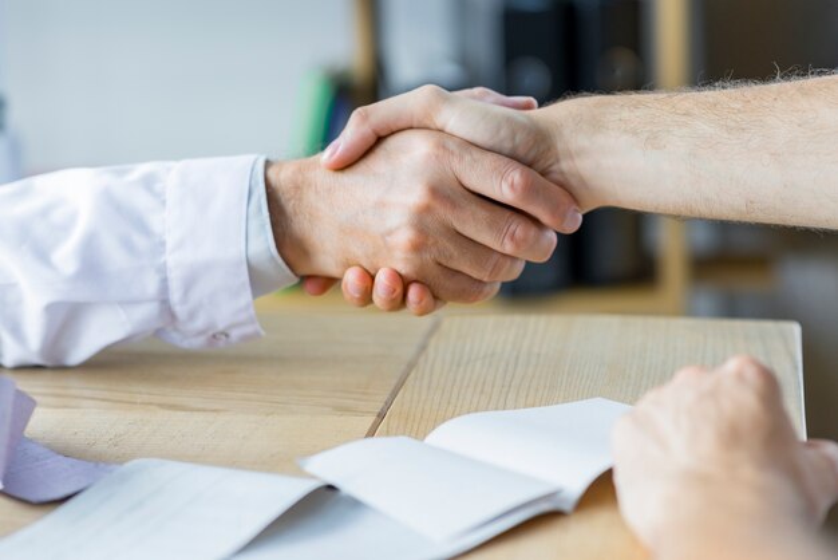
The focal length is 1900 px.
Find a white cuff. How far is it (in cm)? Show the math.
Pixel: (209, 253)
Opposite edges: (209, 160), (209, 346)
Size in the image = 346 - 160 = 186 px
Actual size ≈ 11.0 cm
Distance from the camera = focal length × actual size / size in the image = 1900 × 11.0 / 186 = 112.4 cm
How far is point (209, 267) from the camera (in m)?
1.121
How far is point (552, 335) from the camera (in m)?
1.146
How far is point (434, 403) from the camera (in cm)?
100.2
